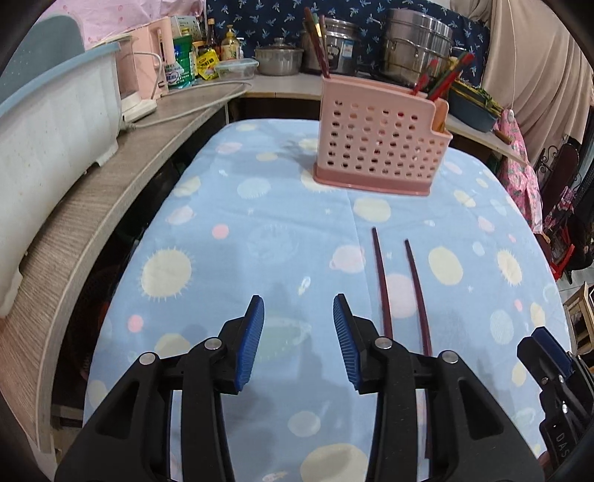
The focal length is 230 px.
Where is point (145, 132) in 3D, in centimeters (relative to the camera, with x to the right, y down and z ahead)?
(-26.3, -18.7, 29.7)

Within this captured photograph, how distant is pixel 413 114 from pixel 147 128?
0.417 meters

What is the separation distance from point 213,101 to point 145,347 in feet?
1.447

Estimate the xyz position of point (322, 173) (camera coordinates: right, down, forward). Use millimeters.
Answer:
(34, -91, 301)

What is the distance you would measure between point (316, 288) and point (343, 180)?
0.536ft

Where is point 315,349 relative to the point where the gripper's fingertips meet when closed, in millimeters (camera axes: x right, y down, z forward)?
(14, 56, 42)

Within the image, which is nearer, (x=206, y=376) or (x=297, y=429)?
(x=206, y=376)

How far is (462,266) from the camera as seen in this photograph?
227 millimetres

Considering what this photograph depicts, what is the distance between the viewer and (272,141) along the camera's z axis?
0.386 metres

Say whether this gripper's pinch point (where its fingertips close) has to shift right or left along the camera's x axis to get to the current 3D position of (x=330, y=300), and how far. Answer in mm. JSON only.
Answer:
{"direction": "right", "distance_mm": 30}

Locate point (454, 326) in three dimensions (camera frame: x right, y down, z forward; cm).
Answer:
(16.1, 8.8, 18.1)

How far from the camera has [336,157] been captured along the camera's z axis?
27.8 centimetres

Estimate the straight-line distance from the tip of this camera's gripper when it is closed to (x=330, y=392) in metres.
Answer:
0.091

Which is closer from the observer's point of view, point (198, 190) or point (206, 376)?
point (206, 376)

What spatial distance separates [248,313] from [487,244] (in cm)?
33.9

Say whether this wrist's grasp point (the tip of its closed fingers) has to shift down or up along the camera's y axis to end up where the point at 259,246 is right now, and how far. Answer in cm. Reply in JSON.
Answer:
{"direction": "up", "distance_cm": 2.9}

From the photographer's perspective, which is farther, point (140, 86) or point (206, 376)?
point (140, 86)

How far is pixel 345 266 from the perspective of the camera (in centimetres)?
22.5

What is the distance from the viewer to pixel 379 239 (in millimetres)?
248

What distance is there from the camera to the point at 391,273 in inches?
8.67

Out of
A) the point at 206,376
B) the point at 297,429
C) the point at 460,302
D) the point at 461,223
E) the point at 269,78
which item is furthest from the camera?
the point at 269,78

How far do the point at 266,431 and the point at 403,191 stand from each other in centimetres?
33.2

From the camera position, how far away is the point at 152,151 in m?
0.250

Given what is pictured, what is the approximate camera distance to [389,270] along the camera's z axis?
0.222 m

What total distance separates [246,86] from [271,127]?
200 millimetres

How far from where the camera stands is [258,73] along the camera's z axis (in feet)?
2.317

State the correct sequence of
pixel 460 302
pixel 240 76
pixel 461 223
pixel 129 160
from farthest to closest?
pixel 240 76, pixel 461 223, pixel 129 160, pixel 460 302
